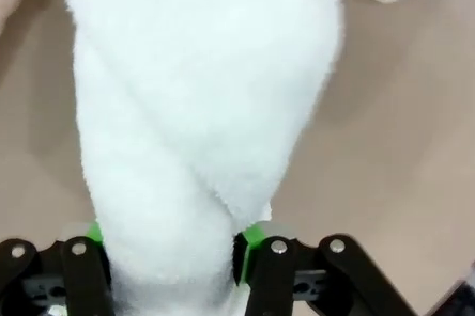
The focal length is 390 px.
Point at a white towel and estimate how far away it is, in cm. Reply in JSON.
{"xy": [208, 40], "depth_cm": 9.0}
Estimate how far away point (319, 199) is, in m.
0.264
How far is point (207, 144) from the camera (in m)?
0.097
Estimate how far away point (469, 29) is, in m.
0.235
